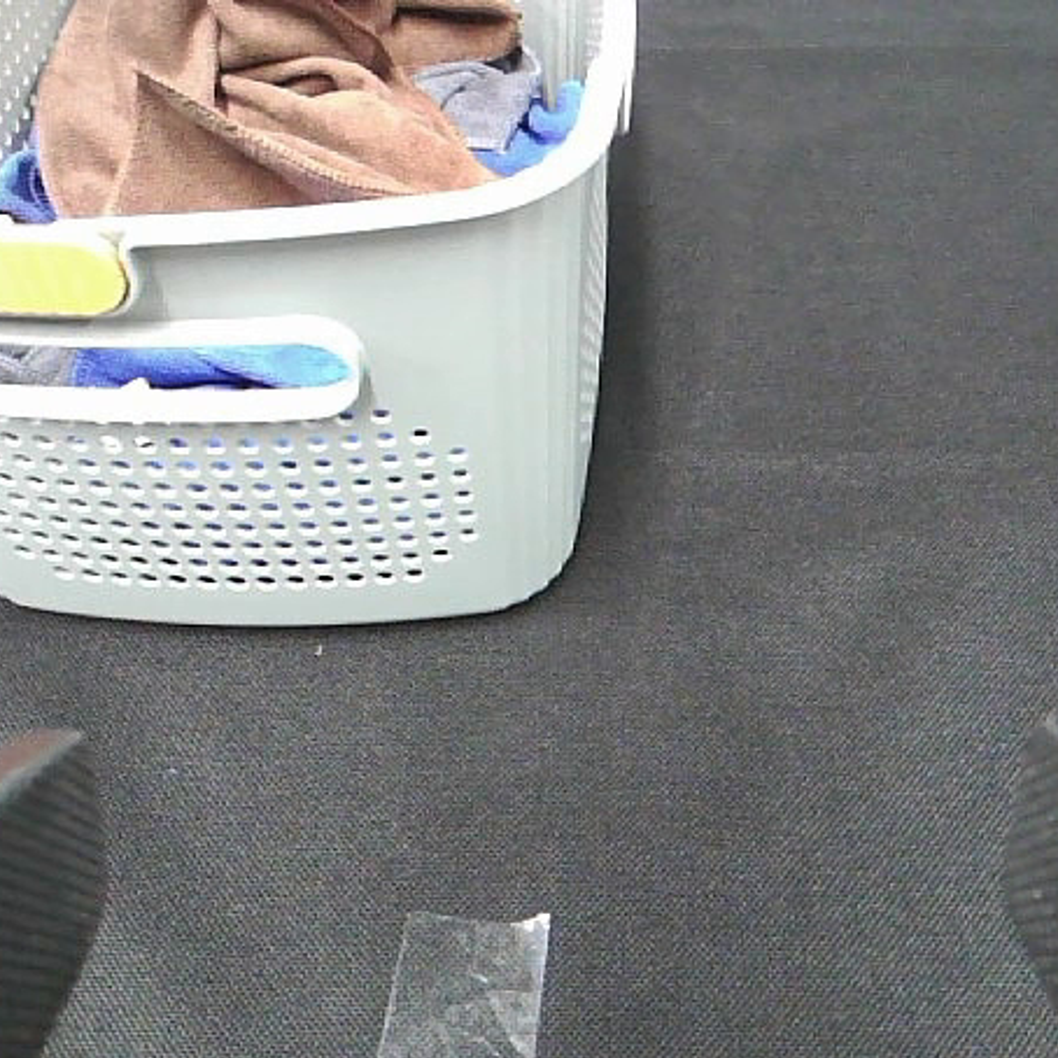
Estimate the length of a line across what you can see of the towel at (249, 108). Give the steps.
True size ≈ 16.7 cm
Endpoints: (38, 108), (439, 108)
Size in the image = 439 - 38 = 401 px
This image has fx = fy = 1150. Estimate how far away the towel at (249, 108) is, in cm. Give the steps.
Distance from the camera = focal length × true size / size in the image = 1150 × 16.7 / 401 = 47.9 cm
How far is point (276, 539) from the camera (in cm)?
37.0
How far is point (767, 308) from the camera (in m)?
0.532
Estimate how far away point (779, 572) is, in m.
0.434
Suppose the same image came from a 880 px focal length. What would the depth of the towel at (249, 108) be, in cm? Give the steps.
Distance from the camera = focal length × true size / size in the image = 880 × 16.7 / 401 = 36.6 cm
